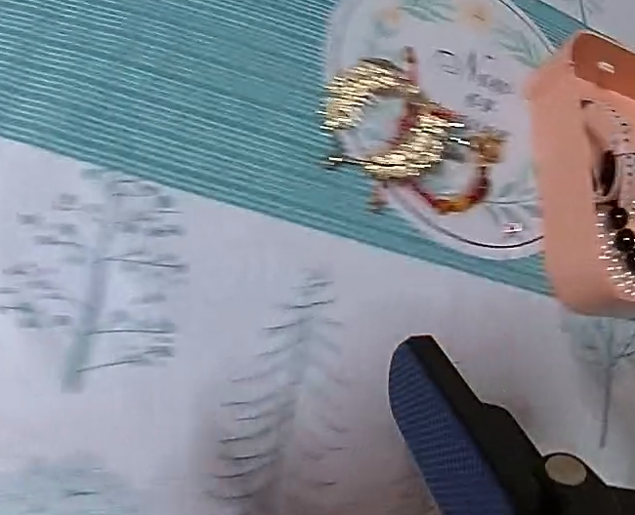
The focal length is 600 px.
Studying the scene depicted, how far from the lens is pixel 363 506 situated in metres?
0.28

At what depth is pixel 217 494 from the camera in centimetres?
26.1

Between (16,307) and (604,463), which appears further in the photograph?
(604,463)

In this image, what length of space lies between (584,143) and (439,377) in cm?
27.3

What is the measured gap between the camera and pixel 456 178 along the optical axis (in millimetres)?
346

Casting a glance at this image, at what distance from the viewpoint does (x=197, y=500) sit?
257mm

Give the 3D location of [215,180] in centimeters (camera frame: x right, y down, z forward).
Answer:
(-5.0, -3.8, 29.4)

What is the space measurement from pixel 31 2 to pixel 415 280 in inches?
10.20

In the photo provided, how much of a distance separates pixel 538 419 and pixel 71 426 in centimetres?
25.4

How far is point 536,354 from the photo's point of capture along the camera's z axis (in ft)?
1.11

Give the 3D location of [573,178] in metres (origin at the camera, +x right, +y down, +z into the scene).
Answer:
(0.156, -0.042, 0.337)

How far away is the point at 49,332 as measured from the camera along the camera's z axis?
25.0 cm

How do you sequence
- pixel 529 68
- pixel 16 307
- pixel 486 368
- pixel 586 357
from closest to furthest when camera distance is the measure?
1. pixel 16 307
2. pixel 486 368
3. pixel 586 357
4. pixel 529 68

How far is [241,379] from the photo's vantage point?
27.7 cm

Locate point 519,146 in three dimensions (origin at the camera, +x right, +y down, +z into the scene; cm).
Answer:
(13.3, -6.6, 37.1)

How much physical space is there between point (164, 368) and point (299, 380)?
0.07m

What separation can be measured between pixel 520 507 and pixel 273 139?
257 millimetres

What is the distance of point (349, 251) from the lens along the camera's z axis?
12.24 inches

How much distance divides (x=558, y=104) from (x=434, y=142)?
0.10 m

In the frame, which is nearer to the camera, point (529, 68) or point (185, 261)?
point (185, 261)

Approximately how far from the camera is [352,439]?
0.949ft

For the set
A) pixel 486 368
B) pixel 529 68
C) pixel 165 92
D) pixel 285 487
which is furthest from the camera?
pixel 529 68

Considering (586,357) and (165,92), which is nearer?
(165,92)
